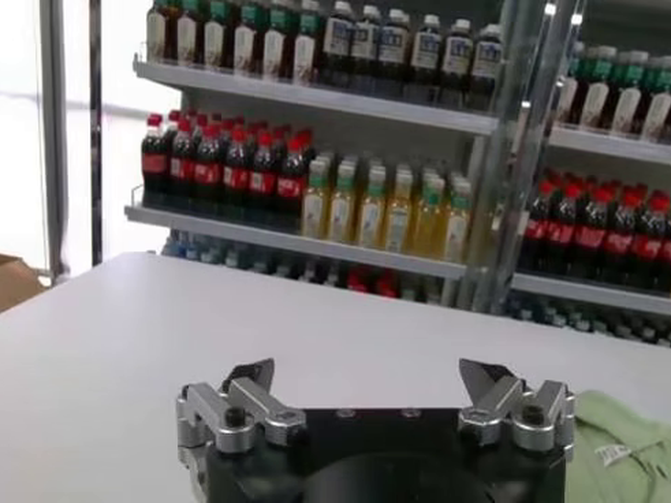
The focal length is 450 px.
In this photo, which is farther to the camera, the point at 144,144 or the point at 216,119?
the point at 216,119

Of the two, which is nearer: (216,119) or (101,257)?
(101,257)

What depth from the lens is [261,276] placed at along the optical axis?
667 mm

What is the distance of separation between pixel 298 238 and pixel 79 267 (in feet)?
4.606

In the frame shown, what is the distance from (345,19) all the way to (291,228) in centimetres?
51.0

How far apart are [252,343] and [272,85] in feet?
2.464

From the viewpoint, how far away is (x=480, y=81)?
3.486 ft

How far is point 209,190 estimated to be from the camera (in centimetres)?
114.6

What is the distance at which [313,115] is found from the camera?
4.545ft

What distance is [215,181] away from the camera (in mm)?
1137

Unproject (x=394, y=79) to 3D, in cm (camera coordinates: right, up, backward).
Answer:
(14.1, 41.1, -108.4)

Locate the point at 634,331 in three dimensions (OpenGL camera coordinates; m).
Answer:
(0.861, -0.230, -1.271)

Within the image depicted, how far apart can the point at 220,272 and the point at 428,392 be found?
35.3cm

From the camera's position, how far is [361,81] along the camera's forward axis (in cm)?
108.1

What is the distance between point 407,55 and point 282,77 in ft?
1.003

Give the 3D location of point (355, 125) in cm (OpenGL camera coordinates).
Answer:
(6.3, 38.5, -138.2)

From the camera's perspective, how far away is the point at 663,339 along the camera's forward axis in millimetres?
1234

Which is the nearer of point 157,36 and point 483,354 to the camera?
point 483,354

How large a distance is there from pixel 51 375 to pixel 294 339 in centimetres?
23.6

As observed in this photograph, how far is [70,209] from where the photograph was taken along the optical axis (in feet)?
6.432

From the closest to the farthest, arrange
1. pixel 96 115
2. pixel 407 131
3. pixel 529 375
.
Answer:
pixel 529 375 → pixel 96 115 → pixel 407 131

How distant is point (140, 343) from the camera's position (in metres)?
0.461

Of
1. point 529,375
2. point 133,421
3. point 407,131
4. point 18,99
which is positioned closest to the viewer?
point 133,421
